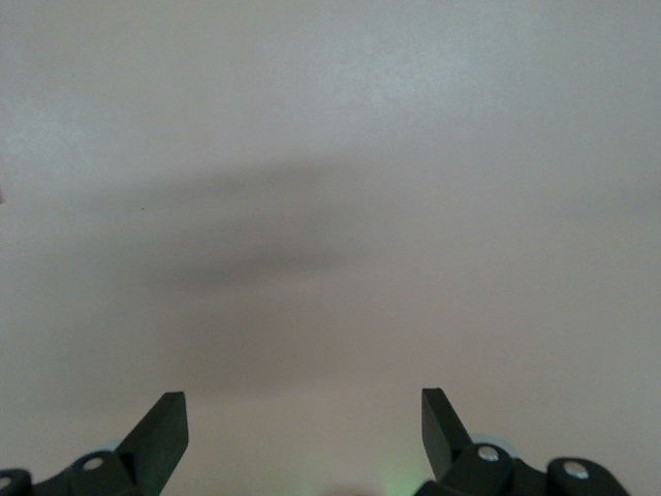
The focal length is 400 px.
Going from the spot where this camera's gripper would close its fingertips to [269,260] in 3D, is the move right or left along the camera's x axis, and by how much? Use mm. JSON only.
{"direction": "left", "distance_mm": 74}

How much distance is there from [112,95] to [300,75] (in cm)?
22.4

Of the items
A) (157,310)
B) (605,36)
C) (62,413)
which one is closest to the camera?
(605,36)

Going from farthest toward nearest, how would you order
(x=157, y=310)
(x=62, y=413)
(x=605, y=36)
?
(x=62, y=413), (x=157, y=310), (x=605, y=36)

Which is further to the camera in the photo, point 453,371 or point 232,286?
point 453,371

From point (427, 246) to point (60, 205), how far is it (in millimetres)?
475

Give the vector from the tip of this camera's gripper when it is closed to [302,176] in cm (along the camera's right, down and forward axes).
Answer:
(-2.7, -15.0, 33.0)

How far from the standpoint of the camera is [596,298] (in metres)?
0.538

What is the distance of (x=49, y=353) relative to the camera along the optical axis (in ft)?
1.888

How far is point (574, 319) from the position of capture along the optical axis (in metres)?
0.548

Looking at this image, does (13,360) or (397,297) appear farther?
(13,360)

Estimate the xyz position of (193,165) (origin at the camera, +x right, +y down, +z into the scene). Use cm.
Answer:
(-17.2, -10.3, 49.2)

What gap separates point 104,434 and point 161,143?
464mm

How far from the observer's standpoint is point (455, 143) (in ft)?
1.572

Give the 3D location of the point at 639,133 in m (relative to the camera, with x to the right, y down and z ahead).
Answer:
(0.366, -0.138, 0.472)

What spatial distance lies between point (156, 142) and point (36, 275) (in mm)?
257

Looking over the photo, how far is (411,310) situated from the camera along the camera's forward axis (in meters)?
0.547

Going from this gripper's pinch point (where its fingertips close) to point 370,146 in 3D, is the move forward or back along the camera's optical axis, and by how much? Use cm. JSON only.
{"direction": "forward", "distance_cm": 31.8}

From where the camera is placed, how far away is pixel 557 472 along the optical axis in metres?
0.095

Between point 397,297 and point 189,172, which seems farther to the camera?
point 397,297

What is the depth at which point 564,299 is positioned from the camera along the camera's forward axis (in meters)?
0.539

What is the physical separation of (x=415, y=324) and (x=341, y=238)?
0.531ft

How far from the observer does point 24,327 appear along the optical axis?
563 mm

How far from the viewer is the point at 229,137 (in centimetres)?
48.1

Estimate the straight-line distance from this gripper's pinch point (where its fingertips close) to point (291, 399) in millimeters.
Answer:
463

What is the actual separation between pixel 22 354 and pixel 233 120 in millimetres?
466

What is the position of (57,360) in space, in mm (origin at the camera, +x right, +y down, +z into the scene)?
(-404, 162, 579)
